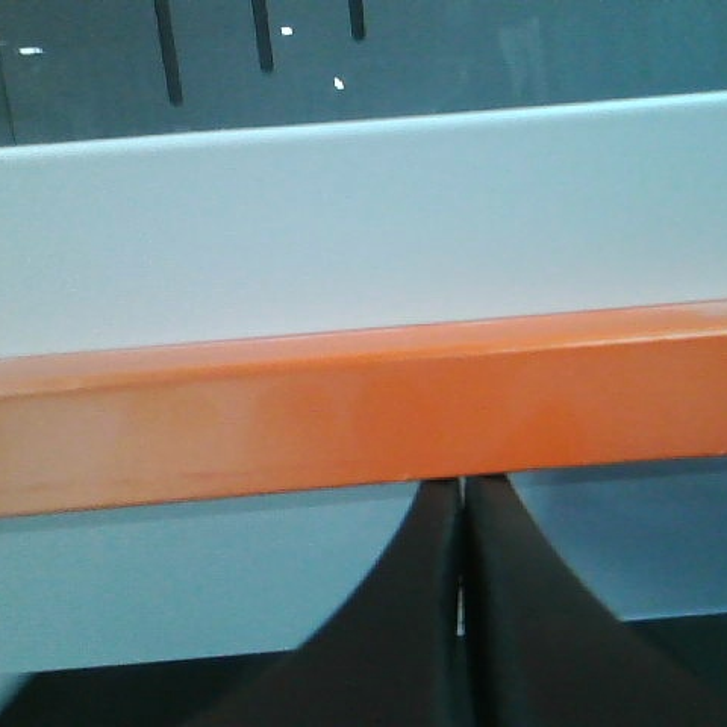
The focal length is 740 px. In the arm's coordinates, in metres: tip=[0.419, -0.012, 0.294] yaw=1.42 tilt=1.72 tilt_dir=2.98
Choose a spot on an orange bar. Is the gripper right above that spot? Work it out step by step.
Orange bar: at (479, 397)
Where the gripper would land: (463, 517)
Error right in the image: about 0.004 m
Error up in the image: about -0.012 m (as if seen from straight overhead; perspective puts the point's pixel above the landing spot)
Image right, in the arm's axes = (cos(yaw), sin(yaw)) = (cos(1.42), sin(1.42)) = (0.150, 0.989)
Image up, in the arm's axes = (-sin(yaw), cos(yaw)) = (-0.989, 0.150)
Move = error right * image right + error up * image up = 0.004 * (0.150, 0.989) + (-0.012) * (-0.989, 0.150) = (0.012, 0.002) m
New position = tip + move = (0.419, -0.012) + (0.012, 0.002) = (0.431, -0.010) m
Distance to move = sqrt(0.012^2 + 0.002^2) = 0.012 m
Lined up (within 0.02 m)? 0.012 < 0.02, so yes
